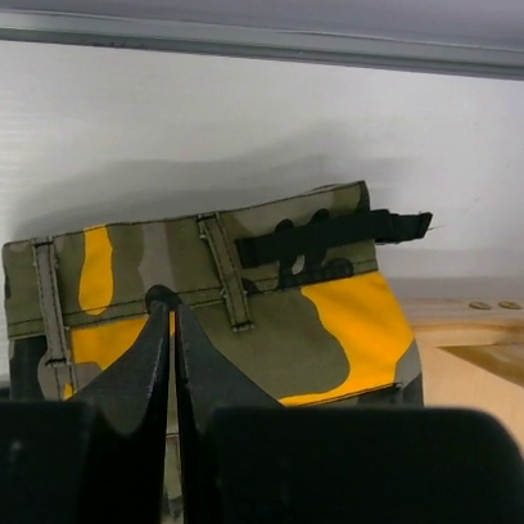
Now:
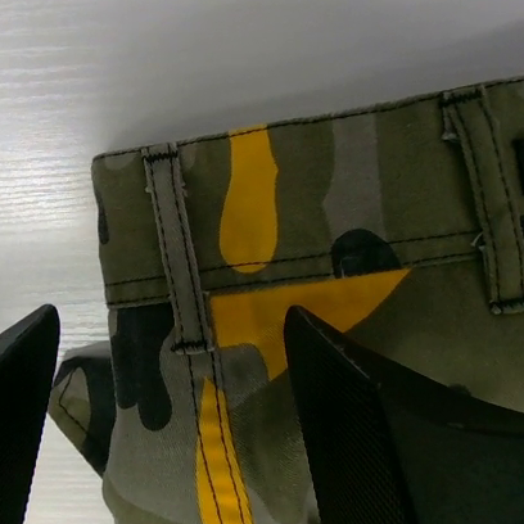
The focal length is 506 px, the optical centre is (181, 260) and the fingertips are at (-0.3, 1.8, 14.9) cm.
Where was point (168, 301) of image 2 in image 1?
[44, 333]
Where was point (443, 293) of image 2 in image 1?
[206, 326]
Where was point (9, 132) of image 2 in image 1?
out of view
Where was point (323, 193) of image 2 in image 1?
[138, 264]
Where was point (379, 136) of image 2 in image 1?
[167, 234]
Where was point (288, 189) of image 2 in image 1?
[118, 261]
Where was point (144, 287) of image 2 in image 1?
[31, 325]
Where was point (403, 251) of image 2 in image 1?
[185, 298]
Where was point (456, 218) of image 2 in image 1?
[210, 280]
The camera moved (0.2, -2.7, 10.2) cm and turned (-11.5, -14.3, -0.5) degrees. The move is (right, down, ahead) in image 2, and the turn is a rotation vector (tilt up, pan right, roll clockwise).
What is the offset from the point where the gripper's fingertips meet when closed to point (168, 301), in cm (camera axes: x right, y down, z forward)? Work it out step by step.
Same point in image 1: (44, 333)
Lens distortion: small
Corrected for the turn = (44, 333) rotated by (11.5, 14.3, 0.5) degrees = (174, 229)
Parallax in y = 229 - 301 = -72 px
Pixels from centre = 229 - 260 = -31 px
Depth = (focal length * move down - pixels from centre * move ahead) / parallax = (506 * (-2.7) - (-31) * 10.2) / (-72) = (-1366.2 - (-316.2)) / (-72) = -1050 / (-72) = 14.6 cm
Right of the camera = (x - centre x) * depth / focal length = (168 - 181) * 14.6 / 506 = -0.4 cm
Down from the camera = (y - centre y) * depth / focal length = (301 - 260) * 14.6 / 506 = 1.2 cm
Offset = (right, down, depth) - fingertips = (-0.4, 1.2, 14.6) - (-0.3, 1.8, 14.9) = (-0.1, -0.6, -0.3) cm
Is that point where the fingertips would close? yes
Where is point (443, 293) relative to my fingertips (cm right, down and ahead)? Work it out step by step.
Same point in image 1: (206, 326)
Lens distortion: small
Corrected for the turn = (206, 326) rotated by (11.5, 14.3, 0.5) degrees = (337, 225)
Parallax in x = 337 - 443 = -106 px
Pixels from centre = 337 - 181 = 156 px
Depth = (focal length * move right - pixels from centre * move ahead) / parallax = (506 * 0.2 - 156 * 10.2) / (-106) = (101.2 - 1591.2) / (-106) = -1490 / (-106) = 14.1 cm
Right of the camera = (x - centre x) * depth / focal length = (443 - 181) * 14.1 / 506 = 7.3 cm
Down from the camera = (y - centre y) * depth / focal length = (293 - 260) * 14.1 / 506 = 0.9 cm
Offset = (right, down, depth) - fingertips = (7.3, 0.9, 14.1) - (-0.3, 1.8, 14.9) = (7.6, -0.9, -0.8) cm
Is that point where the fingertips would close? no
